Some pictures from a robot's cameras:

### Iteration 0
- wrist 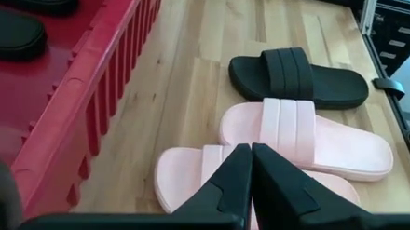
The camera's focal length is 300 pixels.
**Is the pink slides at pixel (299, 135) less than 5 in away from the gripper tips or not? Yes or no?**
No.


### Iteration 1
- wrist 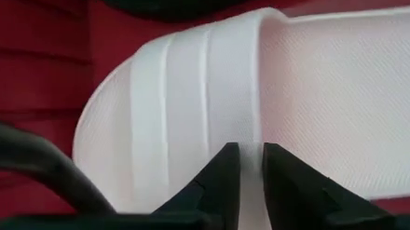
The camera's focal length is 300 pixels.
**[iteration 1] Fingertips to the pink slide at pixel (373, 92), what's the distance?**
2.6 in.

